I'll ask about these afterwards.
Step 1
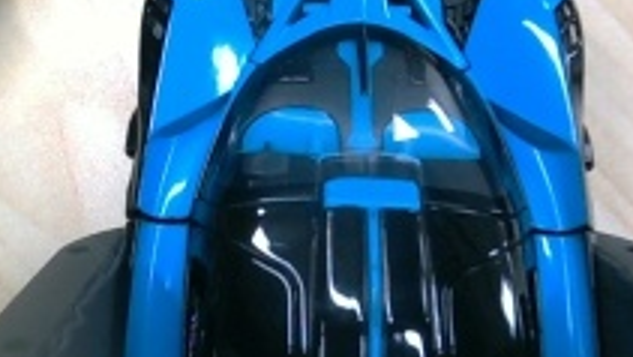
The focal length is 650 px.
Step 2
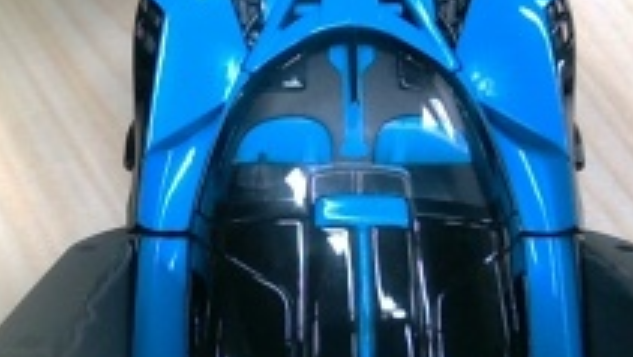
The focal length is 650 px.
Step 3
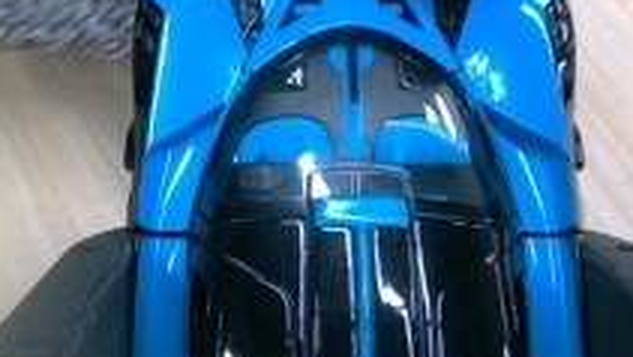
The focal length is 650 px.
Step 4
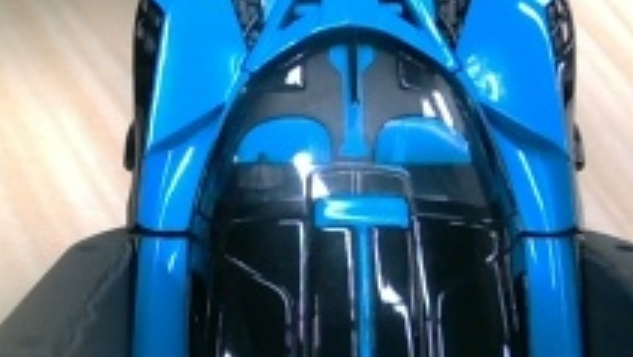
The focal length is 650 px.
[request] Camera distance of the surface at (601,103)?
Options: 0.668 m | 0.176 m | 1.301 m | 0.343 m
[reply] 0.176 m
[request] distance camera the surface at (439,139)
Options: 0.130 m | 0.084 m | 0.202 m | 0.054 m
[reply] 0.084 m
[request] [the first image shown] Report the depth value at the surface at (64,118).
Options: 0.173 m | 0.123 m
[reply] 0.123 m
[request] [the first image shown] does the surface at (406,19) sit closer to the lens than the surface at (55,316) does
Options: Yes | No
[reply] No
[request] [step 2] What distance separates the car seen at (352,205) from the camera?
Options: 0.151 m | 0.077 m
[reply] 0.077 m
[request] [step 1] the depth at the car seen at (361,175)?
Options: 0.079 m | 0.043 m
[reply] 0.079 m
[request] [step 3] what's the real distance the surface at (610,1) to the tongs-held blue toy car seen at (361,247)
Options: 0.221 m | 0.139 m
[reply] 0.139 m
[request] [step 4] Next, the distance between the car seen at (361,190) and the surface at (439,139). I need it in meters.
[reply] 0.013 m
